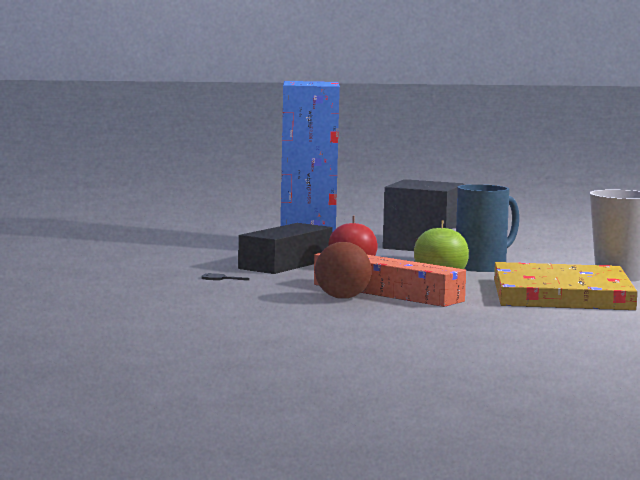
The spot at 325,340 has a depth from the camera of six feet.
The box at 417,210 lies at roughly eight feet from the camera.
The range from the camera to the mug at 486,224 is seven feet.
